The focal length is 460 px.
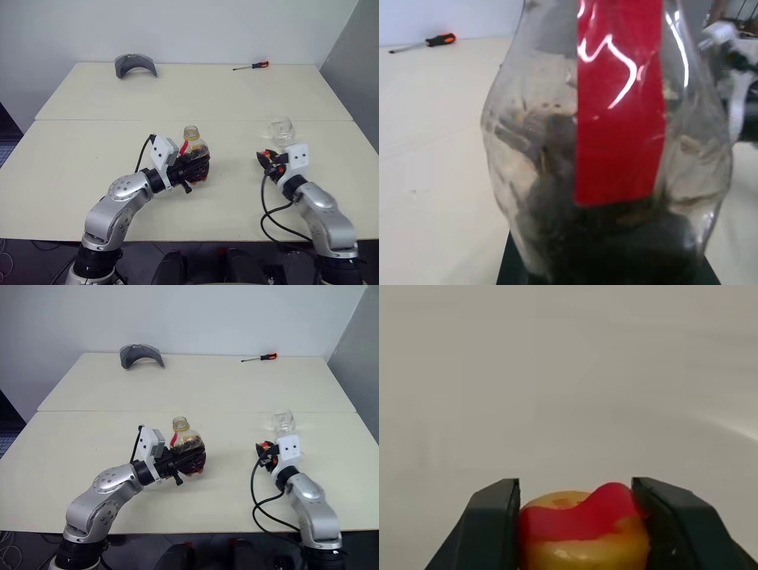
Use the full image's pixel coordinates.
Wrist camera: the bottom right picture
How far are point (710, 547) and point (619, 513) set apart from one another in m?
0.020

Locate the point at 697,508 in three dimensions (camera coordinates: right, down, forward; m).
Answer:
(0.022, 0.014, 0.079)

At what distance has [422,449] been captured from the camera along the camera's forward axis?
21.3cm

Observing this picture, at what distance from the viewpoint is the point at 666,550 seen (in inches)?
3.09

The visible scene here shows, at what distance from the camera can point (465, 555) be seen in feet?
0.222

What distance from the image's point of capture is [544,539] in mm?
80

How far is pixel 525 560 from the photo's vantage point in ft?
0.268

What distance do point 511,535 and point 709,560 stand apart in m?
0.030

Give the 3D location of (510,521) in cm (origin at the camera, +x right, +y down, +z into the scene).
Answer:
(-1.0, 1.6, 7.6)

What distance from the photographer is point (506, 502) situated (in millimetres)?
80

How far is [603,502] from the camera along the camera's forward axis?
3.53 inches

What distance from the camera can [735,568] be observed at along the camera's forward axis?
0.067 metres

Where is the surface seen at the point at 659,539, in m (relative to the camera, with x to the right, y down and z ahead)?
(0.016, 0.020, 0.082)

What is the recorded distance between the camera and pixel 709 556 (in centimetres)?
6.9
